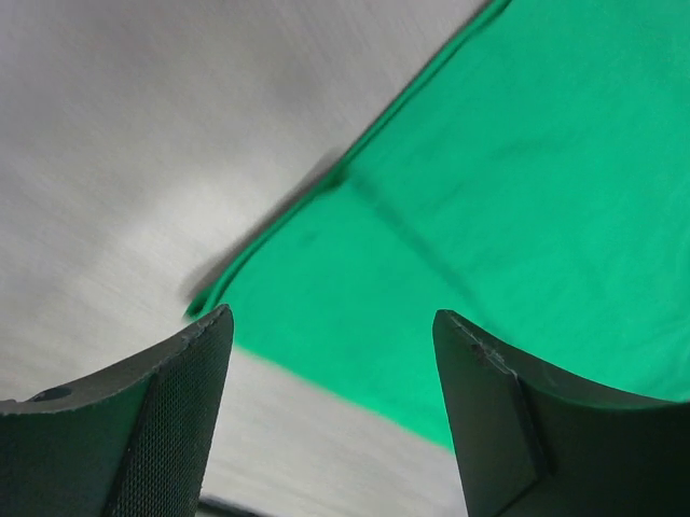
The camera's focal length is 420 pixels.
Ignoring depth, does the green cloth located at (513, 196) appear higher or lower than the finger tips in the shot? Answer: higher
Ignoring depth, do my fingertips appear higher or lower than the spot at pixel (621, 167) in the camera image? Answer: lower
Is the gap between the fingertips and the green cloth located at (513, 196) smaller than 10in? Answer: yes
